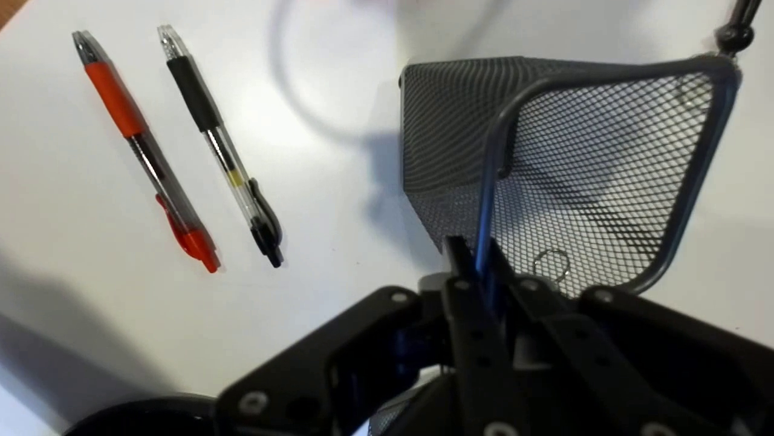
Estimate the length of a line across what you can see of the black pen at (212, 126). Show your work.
True size ≈ 14.1 cm
Edge pixels: (161, 26), (281, 260)
Size in the image = √((281 − 161)² + (260 − 26)²) = 263 px
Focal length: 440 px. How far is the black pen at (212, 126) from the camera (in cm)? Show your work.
Depth = focal length × true size / size in the image = 440 × 14.1 / 263 = 23.6 cm
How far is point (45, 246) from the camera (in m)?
0.263
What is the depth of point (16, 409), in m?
0.300
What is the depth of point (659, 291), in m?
0.310
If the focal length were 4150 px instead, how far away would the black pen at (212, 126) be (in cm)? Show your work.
Depth = focal length × true size / size in the image = 4150 × 14.1 / 263 = 222.5 cm
